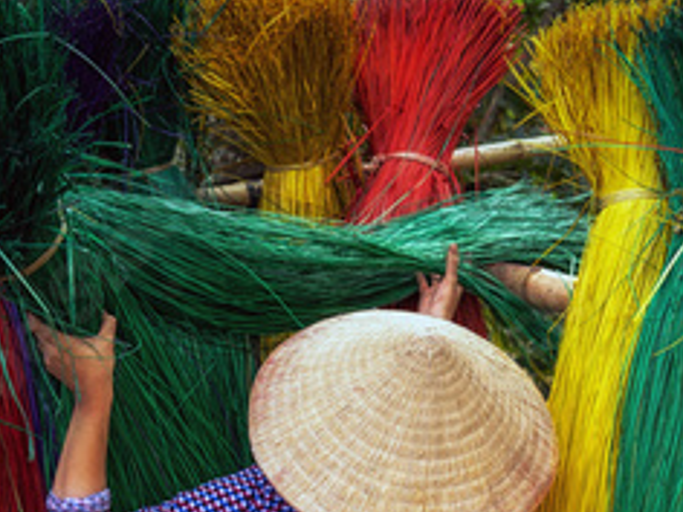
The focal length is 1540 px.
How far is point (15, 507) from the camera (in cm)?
223.2
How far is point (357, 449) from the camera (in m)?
1.97
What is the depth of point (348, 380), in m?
1.99
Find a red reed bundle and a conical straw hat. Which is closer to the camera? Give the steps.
Red reed bundle: pixel (418, 172), depth: about 254.7 cm
Conical straw hat: pixel (403, 432), depth: about 197.2 cm
Compare the depths: 197.2 < 254.7
Answer: conical straw hat
